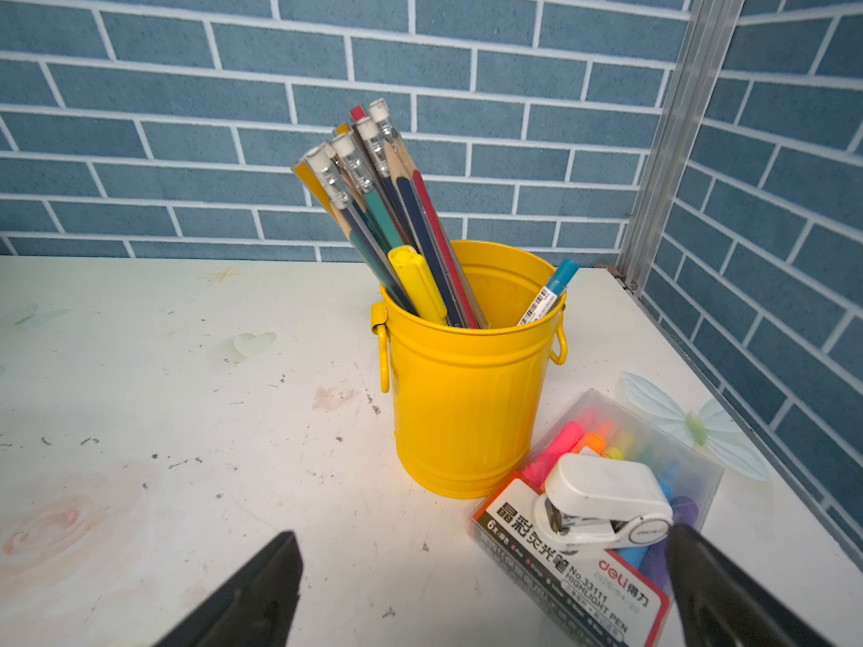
[request] So in this shot, is the small white stapler right or left of the yellow bucket near (466, 377)?
[reply] right
[request] Determine whether the small white stapler is down or up from the yellow bucket near (466, 377) in the image.
[reply] down
